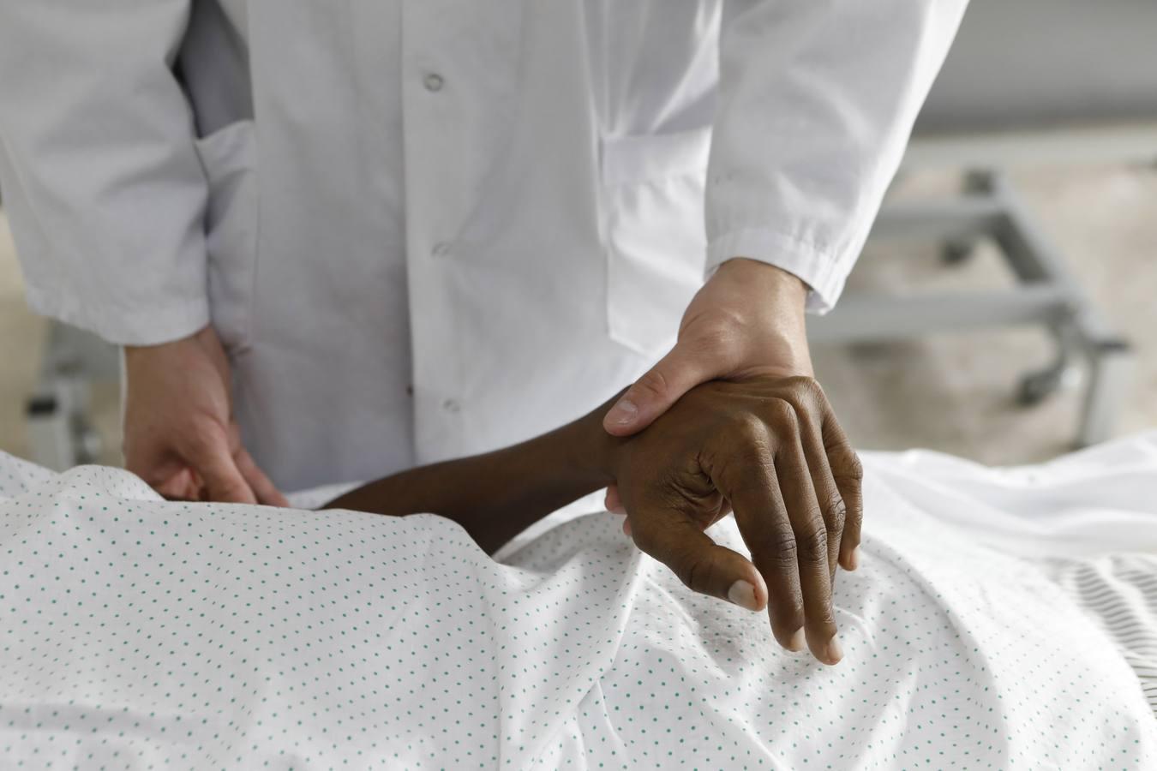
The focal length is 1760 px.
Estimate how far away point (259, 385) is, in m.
1.460
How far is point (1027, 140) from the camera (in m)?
1.979
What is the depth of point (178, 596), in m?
1.081
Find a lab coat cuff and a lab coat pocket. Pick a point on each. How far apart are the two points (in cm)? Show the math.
Lab coat cuff: pixel (126, 323), depth ≈ 134.2 cm
Lab coat pocket: pixel (231, 229), depth ≈ 137.8 cm
Gap in the image plane ≈ 10.5 cm
Depth gap = 137.8 - 134.2 = 3.6 cm
Total distance = √(gap in the image plane² + depth gap²) = √(10.5² + 3.6²) = 11.1 cm
